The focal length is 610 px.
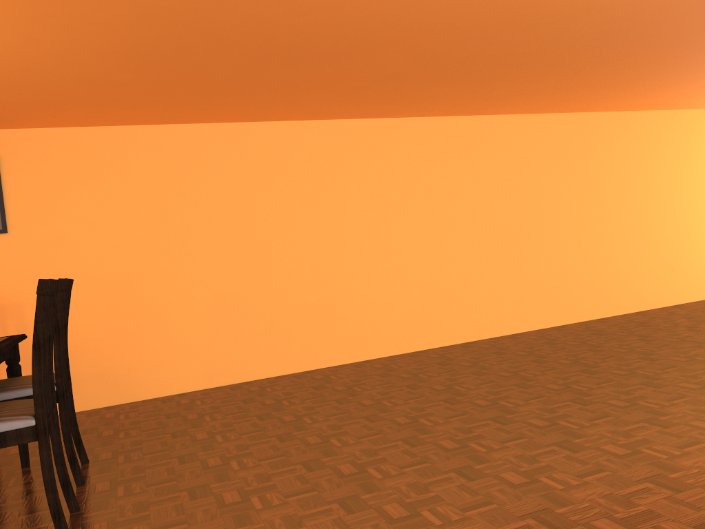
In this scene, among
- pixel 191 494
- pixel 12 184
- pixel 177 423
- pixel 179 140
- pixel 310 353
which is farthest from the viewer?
pixel 310 353

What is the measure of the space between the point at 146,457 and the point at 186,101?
191 centimetres

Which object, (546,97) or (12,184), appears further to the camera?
(546,97)

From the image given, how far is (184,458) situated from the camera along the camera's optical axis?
254 centimetres

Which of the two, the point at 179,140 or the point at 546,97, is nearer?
the point at 179,140

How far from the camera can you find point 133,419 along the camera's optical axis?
332cm

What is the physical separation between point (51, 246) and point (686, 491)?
3.43 metres

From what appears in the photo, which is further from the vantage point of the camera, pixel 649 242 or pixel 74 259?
pixel 649 242

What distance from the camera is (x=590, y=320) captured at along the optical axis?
502 centimetres

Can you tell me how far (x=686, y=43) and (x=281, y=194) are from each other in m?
2.56

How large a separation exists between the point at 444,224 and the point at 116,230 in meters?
2.29

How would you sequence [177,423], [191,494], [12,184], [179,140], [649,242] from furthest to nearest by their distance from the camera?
1. [649,242]
2. [179,140]
3. [12,184]
4. [177,423]
5. [191,494]

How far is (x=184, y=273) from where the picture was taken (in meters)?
3.92

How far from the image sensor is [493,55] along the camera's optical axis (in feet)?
10.4

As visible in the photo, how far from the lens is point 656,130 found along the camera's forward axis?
5332 mm

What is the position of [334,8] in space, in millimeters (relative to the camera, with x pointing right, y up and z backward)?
(-67, 982, -2345)

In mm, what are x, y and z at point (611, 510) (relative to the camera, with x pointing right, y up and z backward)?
(707, -671, -1666)

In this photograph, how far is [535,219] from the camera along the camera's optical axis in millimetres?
4870

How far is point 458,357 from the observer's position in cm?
406

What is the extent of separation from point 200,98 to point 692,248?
4463 mm

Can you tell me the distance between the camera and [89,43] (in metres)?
2.43

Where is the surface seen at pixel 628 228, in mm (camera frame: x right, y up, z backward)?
(2355, 308, -5202)

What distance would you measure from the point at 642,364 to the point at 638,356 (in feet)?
0.68
